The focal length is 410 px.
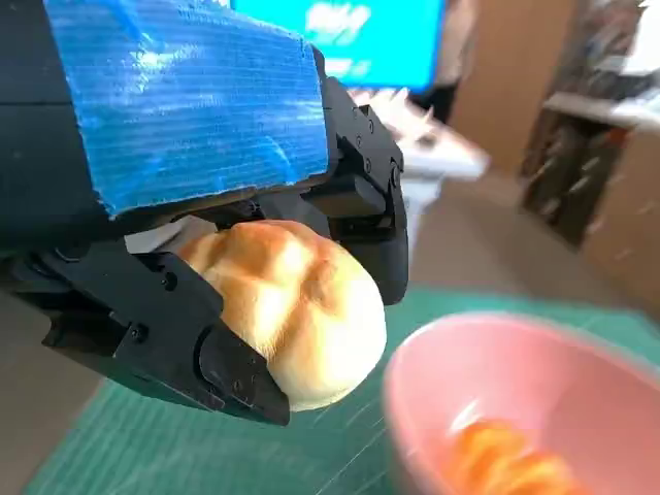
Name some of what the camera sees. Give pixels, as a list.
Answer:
- pale round bread roll (284, 309)

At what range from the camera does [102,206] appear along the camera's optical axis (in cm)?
5.5

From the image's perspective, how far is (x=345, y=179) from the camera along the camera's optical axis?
12.8cm

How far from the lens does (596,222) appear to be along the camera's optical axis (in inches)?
92.33

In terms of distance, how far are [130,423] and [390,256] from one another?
0.802 ft

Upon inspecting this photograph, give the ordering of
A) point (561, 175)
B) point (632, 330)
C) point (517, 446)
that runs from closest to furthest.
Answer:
point (517, 446), point (632, 330), point (561, 175)

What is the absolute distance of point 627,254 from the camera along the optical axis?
6.874 feet

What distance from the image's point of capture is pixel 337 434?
12.06 inches

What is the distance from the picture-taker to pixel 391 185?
145 mm

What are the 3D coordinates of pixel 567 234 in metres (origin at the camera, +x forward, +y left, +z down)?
(2.582, -1.537, -0.099)

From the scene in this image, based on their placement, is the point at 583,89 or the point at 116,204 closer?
the point at 116,204

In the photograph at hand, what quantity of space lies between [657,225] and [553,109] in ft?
4.372

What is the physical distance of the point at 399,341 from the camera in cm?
42.2

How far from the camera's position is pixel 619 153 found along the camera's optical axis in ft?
7.429

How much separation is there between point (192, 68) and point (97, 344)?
51mm

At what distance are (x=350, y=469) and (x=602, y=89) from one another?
10.625 feet

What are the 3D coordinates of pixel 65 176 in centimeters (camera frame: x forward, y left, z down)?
(5.1, 3.4, -0.9)

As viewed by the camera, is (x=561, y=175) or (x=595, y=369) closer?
(x=595, y=369)
